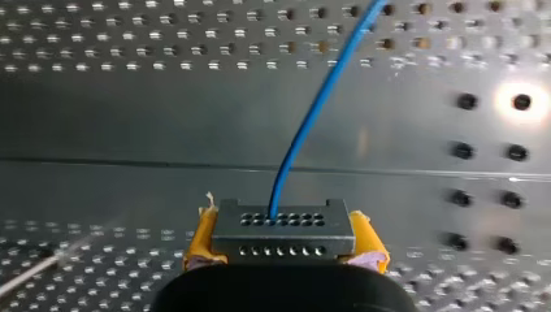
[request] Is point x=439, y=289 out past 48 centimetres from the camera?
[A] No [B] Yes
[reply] A
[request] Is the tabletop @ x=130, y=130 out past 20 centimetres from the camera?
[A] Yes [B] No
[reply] A
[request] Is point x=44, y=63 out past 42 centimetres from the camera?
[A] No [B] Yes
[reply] A
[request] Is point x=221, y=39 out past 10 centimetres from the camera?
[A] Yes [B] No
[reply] A
